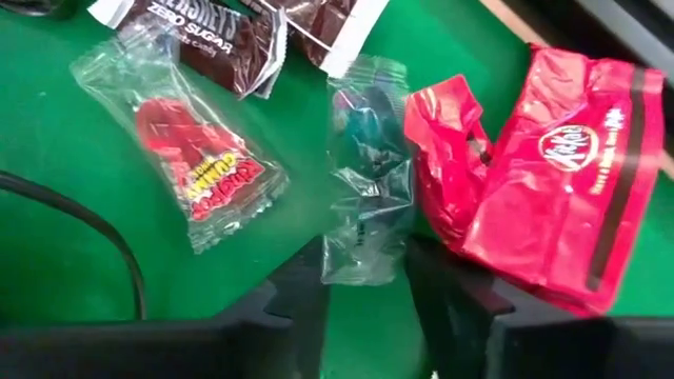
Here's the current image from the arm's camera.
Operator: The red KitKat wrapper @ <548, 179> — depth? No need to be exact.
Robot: 8 cm
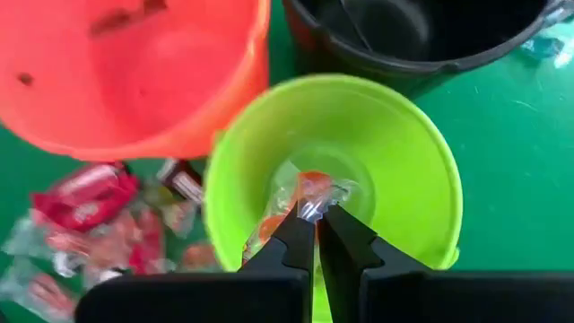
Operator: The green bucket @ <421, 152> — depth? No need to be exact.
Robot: 20 cm
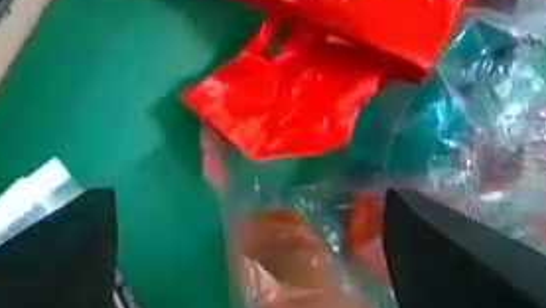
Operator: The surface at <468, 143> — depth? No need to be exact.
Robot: 13 cm
